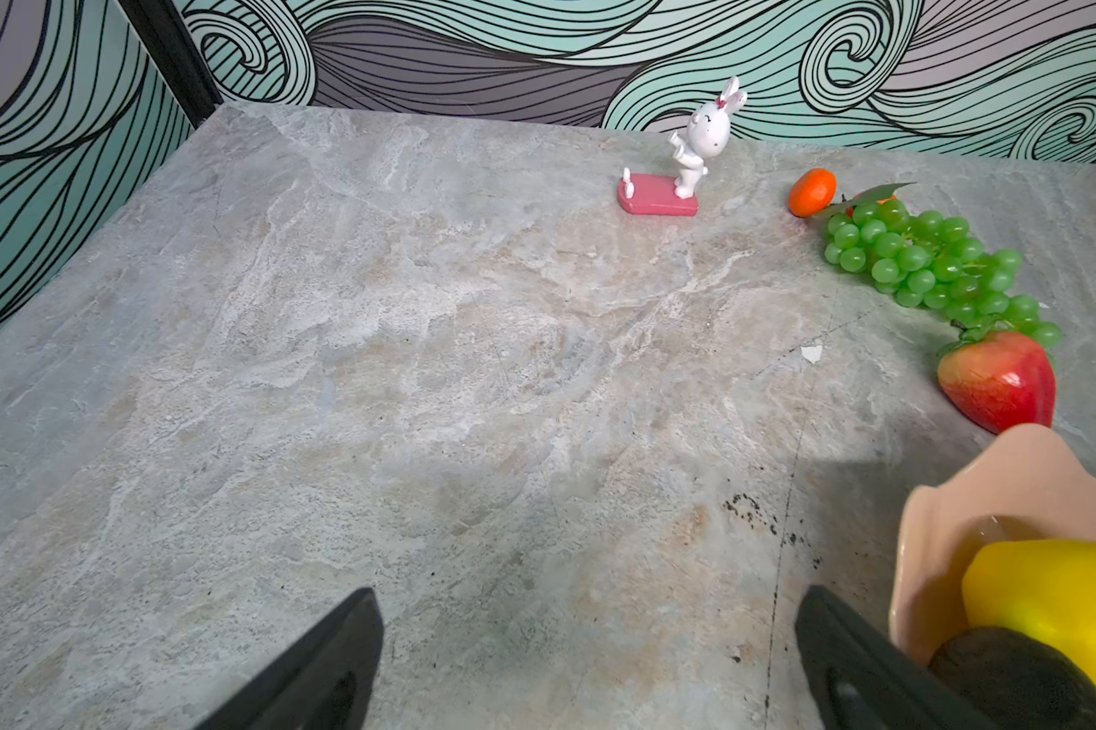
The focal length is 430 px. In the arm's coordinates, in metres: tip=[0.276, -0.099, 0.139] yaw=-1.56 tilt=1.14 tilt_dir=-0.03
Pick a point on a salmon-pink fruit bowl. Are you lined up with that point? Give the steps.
Salmon-pink fruit bowl: pixel (1026, 491)
Where the gripper would land, going straight down: (559, 671)
Error right in the image ≈ 0.239 m
Error up in the image ≈ 0.067 m
Image right, in the arm's axes = (cos(yaw), sin(yaw)) = (cos(-1.56), sin(-1.56)) = (0.011, -1.000)
Image up, in the arm's axes = (-sin(yaw), cos(yaw)) = (1.000, 0.011)
Move = error right × image right + error up × image up = 0.239 × (0.011, -1.000) + 0.067 × (1.000, 0.011) = (0.070, -0.238) m
Goal = tip + move = (0.276, -0.099) + (0.070, -0.238) = (0.346, -0.337) m
Distance to move = √(0.070² + (-0.238)²) = 0.248 m
Lined up (within 0.02 m)? 0.248 ≥ 0.02, so no
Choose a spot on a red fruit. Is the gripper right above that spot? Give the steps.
Red fruit: pixel (996, 376)
Where the gripper would land, going straight down: (559, 671)
Error right in the image ≈ 0.275 m
Error up in the image ≈ 0.142 m
Image right, in the arm's axes = (cos(yaw), sin(yaw)) = (cos(-1.56), sin(-1.56)) = (0.011, -1.000)
Image up, in the arm's axes = (-sin(yaw), cos(yaw)) = (1.000, 0.011)
Move = error right × image right + error up × image up = 0.275 × (0.011, -1.000) + 0.142 × (1.000, 0.011) = (0.145, -0.273) m
Goal = tip + move = (0.276, -0.099) + (0.145, -0.273) = (0.421, -0.372) m
Distance to move = √(0.145² + (-0.273)²) = 0.309 m
Lined up (within 0.02 m)? 0.309 ≥ 0.02, so no
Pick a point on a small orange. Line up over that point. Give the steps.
Small orange: pixel (813, 193)
Where the gripper would land, going straight down: (559, 671)
Error right in the image ≈ 0.227 m
Error up in the image ≈ 0.346 m
Image right, in the arm's axes = (cos(yaw), sin(yaw)) = (cos(-1.56), sin(-1.56)) = (0.011, -1.000)
Image up, in the arm's axes = (-sin(yaw), cos(yaw)) = (1.000, 0.011)
Move = error right × image right + error up × image up = 0.227 × (0.011, -1.000) + 0.346 × (1.000, 0.011) = (0.348, -0.223) m
Goal = tip + move = (0.276, -0.099) + (0.348, -0.223) = (0.624, -0.322) m
Distance to move = √(0.348² + (-0.223)²) = 0.413 m
Lined up before the move (within 0.02 m)? 0.413 ≥ 0.02, so no
